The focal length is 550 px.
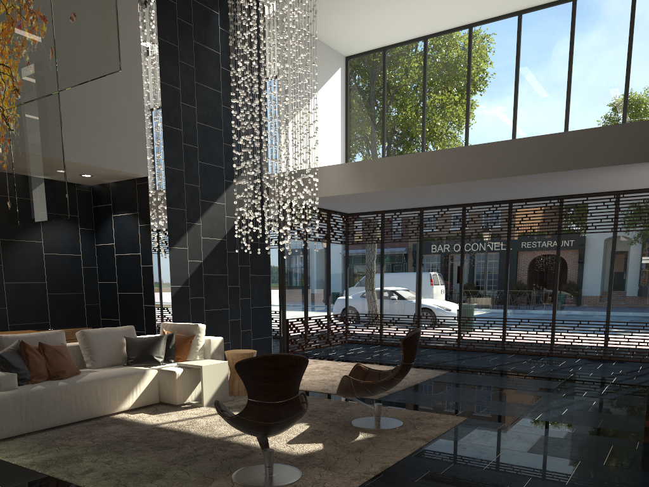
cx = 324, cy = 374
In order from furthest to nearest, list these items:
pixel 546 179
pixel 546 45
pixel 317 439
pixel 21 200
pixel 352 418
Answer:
1. pixel 546 45
2. pixel 546 179
3. pixel 352 418
4. pixel 317 439
5. pixel 21 200

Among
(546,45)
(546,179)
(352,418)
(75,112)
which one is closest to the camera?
(352,418)

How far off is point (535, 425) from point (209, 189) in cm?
604

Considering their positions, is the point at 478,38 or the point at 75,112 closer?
the point at 75,112

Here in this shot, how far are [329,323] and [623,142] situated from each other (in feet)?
20.2

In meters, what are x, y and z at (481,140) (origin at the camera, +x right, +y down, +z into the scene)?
(2.89, -4.32, 10.07)

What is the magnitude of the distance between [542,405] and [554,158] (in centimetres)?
357

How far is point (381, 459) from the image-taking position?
420 cm

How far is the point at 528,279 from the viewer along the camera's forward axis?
32.7 feet

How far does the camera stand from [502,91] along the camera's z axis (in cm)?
976

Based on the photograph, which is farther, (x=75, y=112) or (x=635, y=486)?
(x=75, y=112)

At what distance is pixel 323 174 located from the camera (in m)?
9.35

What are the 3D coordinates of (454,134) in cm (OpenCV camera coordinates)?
(245, -455, 1033)

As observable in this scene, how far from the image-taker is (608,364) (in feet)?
29.2

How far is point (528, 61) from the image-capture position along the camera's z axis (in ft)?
31.0

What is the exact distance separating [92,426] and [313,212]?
685 cm

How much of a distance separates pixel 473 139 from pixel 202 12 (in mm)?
5113

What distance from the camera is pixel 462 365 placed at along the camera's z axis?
8.91 metres

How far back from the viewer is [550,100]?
368 inches

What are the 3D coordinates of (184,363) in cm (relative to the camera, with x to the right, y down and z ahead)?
(-156, -12, 608)

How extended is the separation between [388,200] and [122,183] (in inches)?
179

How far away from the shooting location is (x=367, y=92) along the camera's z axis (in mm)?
11166
